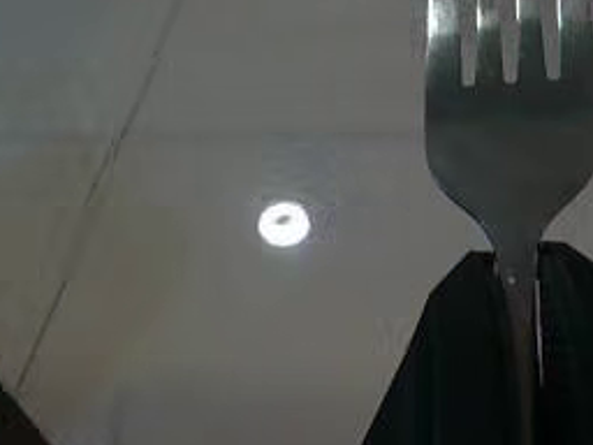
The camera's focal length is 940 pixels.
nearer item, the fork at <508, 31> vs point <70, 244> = fork at <508, 31>
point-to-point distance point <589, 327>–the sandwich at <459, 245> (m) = Sandwich not found
